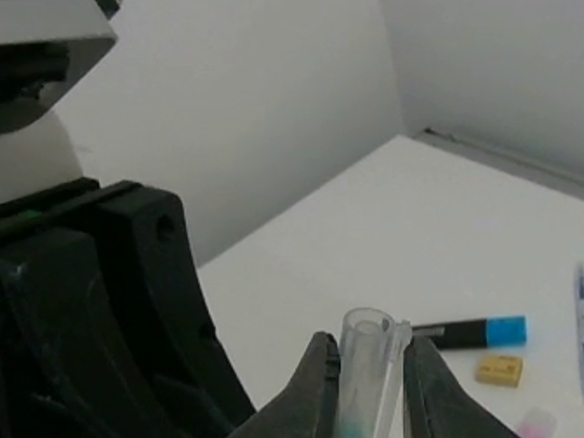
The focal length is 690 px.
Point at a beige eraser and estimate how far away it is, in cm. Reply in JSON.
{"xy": [501, 371], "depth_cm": 52.9}
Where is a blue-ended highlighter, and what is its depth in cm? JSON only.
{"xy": [485, 332], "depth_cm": 55.8}
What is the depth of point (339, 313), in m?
0.632
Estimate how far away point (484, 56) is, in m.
0.795
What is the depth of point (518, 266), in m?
0.630
